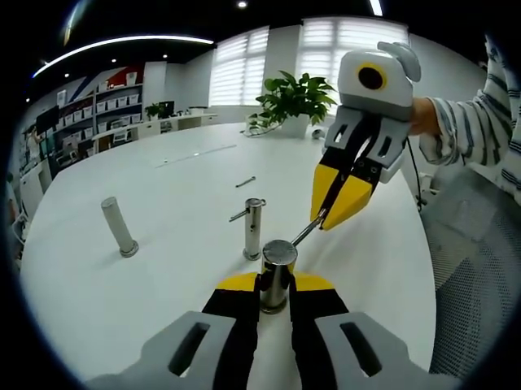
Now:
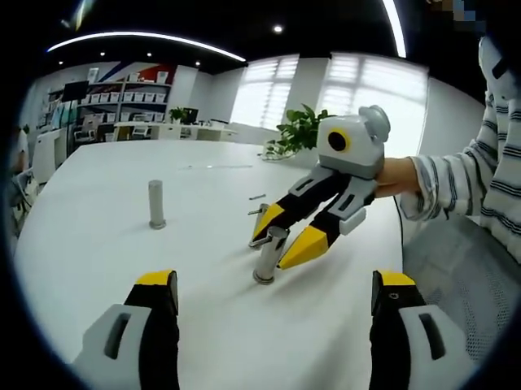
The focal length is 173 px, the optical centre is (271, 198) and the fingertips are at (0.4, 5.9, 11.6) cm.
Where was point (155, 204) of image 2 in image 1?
[116, 226]
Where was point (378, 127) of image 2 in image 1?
[409, 63]
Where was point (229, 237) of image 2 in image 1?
[217, 245]
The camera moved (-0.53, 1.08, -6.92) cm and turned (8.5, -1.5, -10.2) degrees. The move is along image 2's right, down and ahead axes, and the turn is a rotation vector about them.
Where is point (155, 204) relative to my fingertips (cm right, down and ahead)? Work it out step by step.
Same point in image 1: (116, 226)
Lens distortion: too large to triangulate
Depth by eye ≈ 18.7 cm
Right of the camera ≈ -15.1 cm
Down from the camera ≈ 0.8 cm
Offset = (right, down, depth) - fingertips = (-15.1, 0.8, 18.7) - (0.4, 5.9, 11.6) = (-15.5, -5.1, 7.1) cm
Between the fingers? no
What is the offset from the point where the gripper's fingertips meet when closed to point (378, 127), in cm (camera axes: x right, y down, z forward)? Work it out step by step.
Same point in image 1: (409, 63)
Lens distortion: too large to triangulate
Depth by eye ≈ 14.5 cm
Right of the camera ≈ 11.1 cm
Down from the camera ≈ -7.4 cm
Offset = (right, down, depth) - fingertips = (11.1, -7.4, 14.5) - (0.4, 5.9, 11.6) = (10.7, -13.3, 2.9) cm
Between the fingers? no
